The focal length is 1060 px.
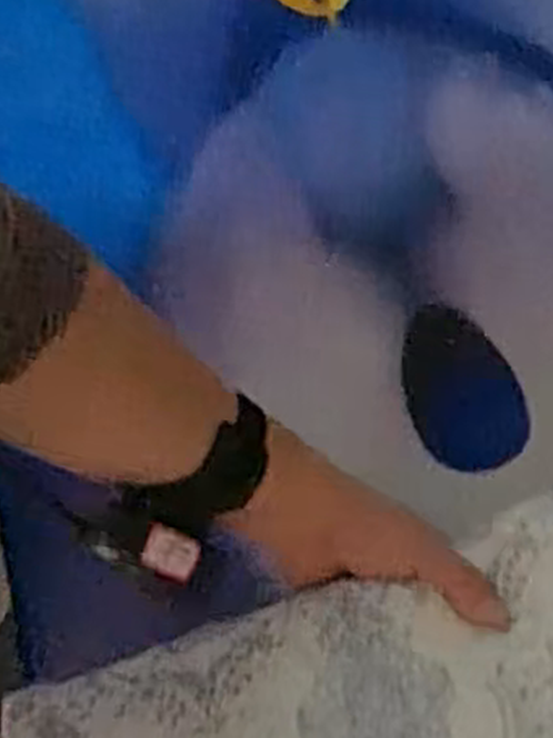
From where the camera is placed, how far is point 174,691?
546 millimetres

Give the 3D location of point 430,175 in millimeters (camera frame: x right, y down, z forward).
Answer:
(132, -166, 896)

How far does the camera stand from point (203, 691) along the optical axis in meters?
0.541

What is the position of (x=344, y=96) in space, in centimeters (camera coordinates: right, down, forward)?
(6.1, -24.6, 93.9)

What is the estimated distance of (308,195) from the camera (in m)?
0.923

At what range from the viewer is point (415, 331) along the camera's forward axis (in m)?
0.849

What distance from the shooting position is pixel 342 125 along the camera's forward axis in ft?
3.032

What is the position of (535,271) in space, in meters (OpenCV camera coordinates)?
(0.215, -0.081, 0.862)

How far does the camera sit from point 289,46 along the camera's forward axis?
95.4 centimetres

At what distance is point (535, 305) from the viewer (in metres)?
0.864

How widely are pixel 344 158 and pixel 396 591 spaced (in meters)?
0.462

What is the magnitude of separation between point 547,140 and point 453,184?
89 mm

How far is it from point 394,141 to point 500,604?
1.576 feet

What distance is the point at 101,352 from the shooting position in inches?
19.73

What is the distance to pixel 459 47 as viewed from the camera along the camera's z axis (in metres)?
0.955
